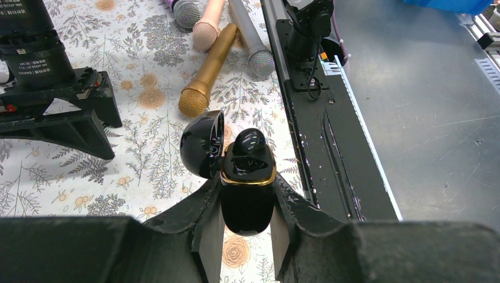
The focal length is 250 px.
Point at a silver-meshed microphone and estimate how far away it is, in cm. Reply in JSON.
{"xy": [261, 63], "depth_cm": 46.1}
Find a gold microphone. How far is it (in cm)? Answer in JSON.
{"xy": [195, 94], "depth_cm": 40.0}
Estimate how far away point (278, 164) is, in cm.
40.9
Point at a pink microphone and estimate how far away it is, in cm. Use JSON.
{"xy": [205, 29], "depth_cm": 47.7}
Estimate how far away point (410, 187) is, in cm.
41.3
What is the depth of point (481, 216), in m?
0.40
